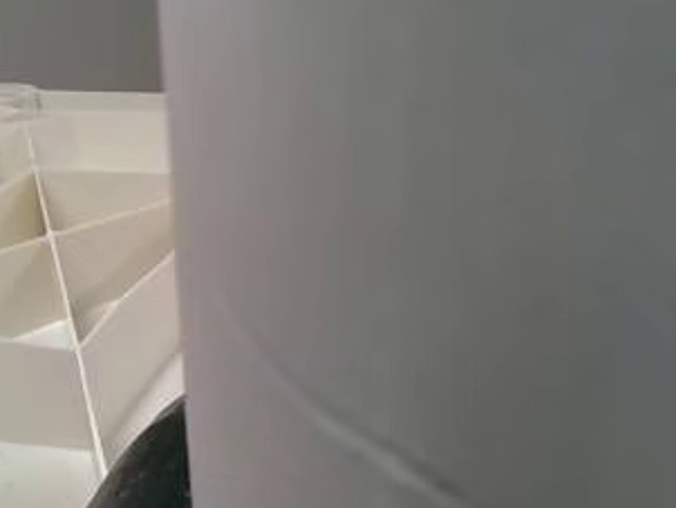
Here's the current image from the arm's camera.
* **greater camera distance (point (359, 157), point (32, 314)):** Point (32, 314).
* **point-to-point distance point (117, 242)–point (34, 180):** 7.4 centimeters.
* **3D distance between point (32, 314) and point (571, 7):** 31.4 centimeters.
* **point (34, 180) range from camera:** 42.5 centimeters.
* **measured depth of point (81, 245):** 37.1 centimeters.
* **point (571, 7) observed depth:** 4.6 centimeters.
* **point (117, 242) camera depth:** 37.9 centimeters.
